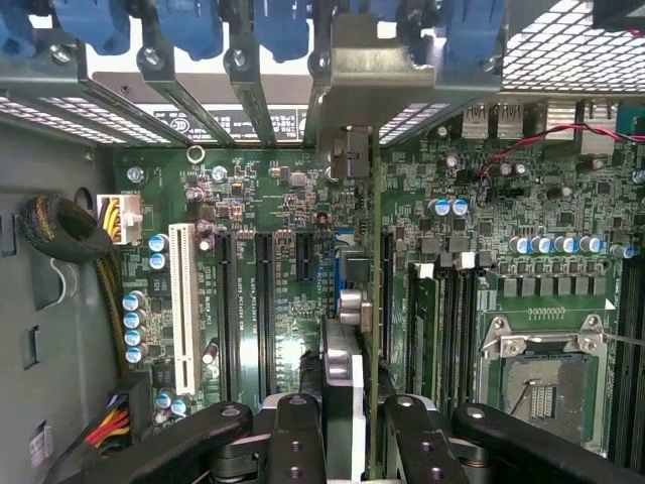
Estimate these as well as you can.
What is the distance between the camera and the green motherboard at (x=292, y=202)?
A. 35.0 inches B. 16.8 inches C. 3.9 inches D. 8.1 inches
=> D
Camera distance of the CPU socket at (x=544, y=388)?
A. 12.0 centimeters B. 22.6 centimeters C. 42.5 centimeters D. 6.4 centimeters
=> B
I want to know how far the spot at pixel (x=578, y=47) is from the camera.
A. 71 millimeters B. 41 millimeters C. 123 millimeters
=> C
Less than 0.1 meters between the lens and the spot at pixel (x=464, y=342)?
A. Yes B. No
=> B
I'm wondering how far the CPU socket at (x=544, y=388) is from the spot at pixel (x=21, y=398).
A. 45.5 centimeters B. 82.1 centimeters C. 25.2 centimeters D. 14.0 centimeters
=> C
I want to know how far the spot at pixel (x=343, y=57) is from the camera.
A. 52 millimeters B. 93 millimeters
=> B
